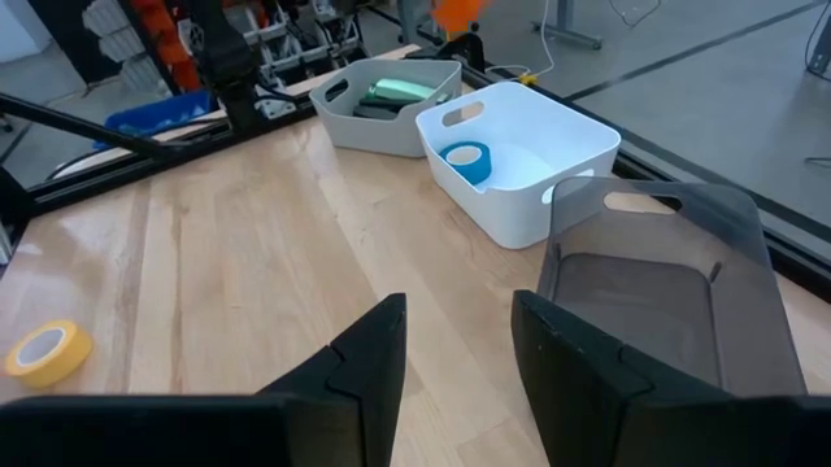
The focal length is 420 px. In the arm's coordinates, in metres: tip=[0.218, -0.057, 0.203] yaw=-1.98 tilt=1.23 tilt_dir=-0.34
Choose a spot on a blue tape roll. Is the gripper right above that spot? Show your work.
Blue tape roll: pixel (465, 155)
Spot straight below the gripper: below the picture
Error right in the picture ~ 0.013 m
Error up in the picture ~ 0.377 m
Picture right, in the arm's axes = (cos(yaw), sin(yaw)) = (cos(-1.98), sin(-1.98)) = (-0.398, -0.917)
Picture up, in the arm's axes = (-sin(yaw), cos(yaw)) = (0.917, -0.398)
Move = error right * picture right + error up * picture up = 0.013 * (-0.398, -0.917) + 0.377 * (0.917, -0.398) = (0.341, -0.162) m
New position = tip + move = (0.218, -0.057) + (0.341, -0.162) = (0.559, -0.219) m
Length of the move = sqrt(0.341**2 + (-0.162)**2) = 0.378 m
Lined up (within 0.02 m)? 0.378 >= 0.02, so no
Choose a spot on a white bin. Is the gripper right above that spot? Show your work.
White bin: pixel (549, 144)
Spot straight below the gripper: below the picture
Error right in the picture ~ 0.112 m
Error up in the picture ~ 0.371 m
Picture right, in the arm's axes = (cos(yaw), sin(yaw)) = (cos(-1.98), sin(-1.98)) = (-0.398, -0.917)
Picture up, in the arm's axes = (-sin(yaw), cos(yaw)) = (0.917, -0.398)
Move = error right * picture right + error up * picture up = 0.112 * (-0.398, -0.917) + 0.371 * (0.917, -0.398) = (0.296, -0.250) m
New position = tip + move = (0.218, -0.057) + (0.296, -0.250) = (0.514, -0.307) m
Length of the move = sqrt(0.296**2 + (-0.250)**2) = 0.387 m
Lined up (within 0.02 m)? 0.387 >= 0.02, so no
